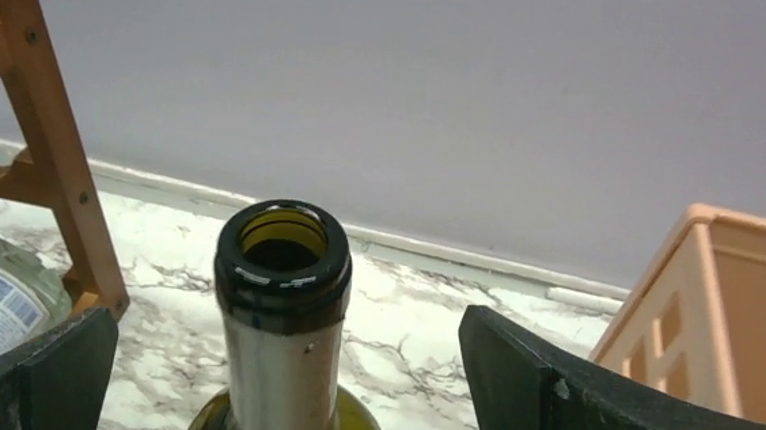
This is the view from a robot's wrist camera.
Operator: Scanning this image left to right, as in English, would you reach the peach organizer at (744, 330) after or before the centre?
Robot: after
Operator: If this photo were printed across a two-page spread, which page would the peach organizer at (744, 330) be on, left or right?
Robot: right
